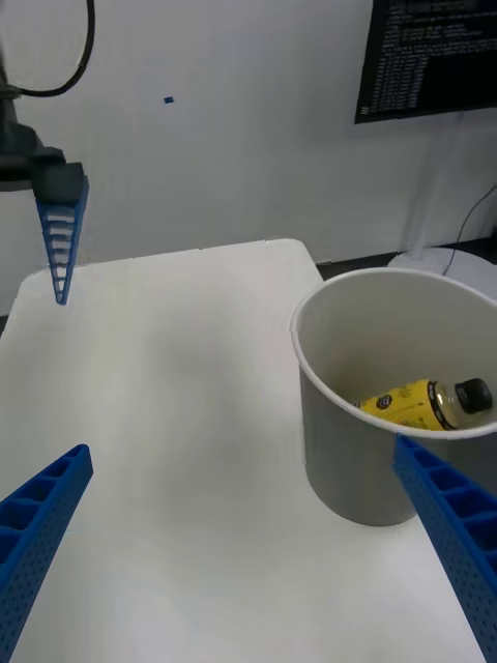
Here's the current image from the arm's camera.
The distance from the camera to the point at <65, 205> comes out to 1.0 ft.
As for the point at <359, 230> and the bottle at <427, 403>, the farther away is the point at <359, 230>.
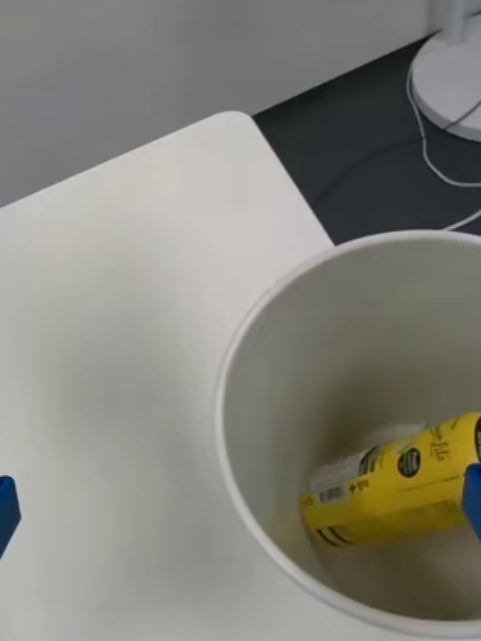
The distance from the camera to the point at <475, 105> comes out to 5.6 ft.
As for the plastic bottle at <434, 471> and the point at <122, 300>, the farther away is the point at <122, 300>.
